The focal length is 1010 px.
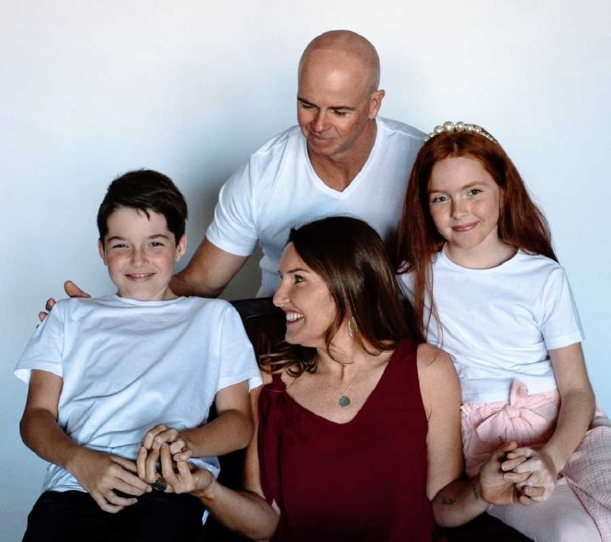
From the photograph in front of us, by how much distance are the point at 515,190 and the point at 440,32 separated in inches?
38.3

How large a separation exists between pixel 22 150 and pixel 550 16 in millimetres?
1769

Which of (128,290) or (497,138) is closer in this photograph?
(128,290)

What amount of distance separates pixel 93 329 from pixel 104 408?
21cm

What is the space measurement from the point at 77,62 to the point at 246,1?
0.58m

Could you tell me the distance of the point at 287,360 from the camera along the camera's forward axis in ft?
7.77

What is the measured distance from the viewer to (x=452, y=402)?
2.27 metres

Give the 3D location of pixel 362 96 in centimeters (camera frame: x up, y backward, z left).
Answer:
(44, -256, -14)

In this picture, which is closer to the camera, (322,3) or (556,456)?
(556,456)

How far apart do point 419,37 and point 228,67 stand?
0.62 metres

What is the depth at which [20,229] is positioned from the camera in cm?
336

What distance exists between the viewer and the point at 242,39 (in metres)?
3.24

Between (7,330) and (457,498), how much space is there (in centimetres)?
185

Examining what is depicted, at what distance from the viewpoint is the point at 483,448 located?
91.2 inches

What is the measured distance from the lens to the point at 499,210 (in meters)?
2.47

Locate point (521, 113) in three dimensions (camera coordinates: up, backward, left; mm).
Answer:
(518, -3336, -711)

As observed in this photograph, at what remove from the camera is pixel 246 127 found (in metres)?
3.32

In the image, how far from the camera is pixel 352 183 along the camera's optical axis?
270 cm

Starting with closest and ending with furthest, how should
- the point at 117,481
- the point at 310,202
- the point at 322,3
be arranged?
the point at 117,481 → the point at 310,202 → the point at 322,3

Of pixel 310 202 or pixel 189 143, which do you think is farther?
pixel 189 143

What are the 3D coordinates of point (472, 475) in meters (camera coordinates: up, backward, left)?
(-0.47, -2.30, -0.38)

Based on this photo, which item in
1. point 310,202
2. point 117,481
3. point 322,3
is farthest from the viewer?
point 322,3

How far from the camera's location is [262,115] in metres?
3.31
